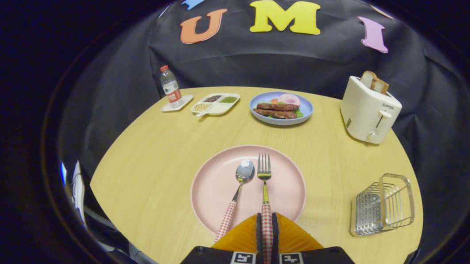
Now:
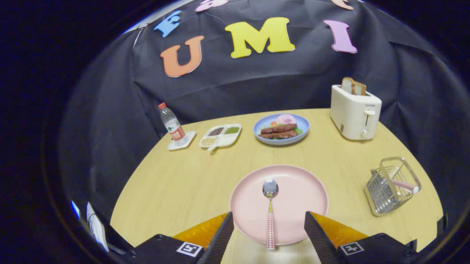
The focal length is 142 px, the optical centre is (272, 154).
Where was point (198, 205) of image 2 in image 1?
[167, 175]
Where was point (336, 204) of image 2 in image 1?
[312, 209]
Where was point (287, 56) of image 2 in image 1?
[309, 39]
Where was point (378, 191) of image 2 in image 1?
[366, 207]
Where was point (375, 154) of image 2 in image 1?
[376, 162]
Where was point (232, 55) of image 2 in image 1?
[251, 29]
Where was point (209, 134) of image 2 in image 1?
[204, 100]
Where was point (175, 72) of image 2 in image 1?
[189, 39]
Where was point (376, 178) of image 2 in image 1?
[370, 192]
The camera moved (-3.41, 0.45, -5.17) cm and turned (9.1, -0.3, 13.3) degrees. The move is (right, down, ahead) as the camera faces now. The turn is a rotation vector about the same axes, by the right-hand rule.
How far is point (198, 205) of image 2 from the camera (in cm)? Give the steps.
In image 1: (167, 175)
Lens distortion: too large to triangulate
Estimated depth ~ 29.3 cm
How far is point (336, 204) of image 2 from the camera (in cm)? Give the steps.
In image 1: (312, 209)
Lens distortion: too large to triangulate
Estimated depth ~ 26.4 cm
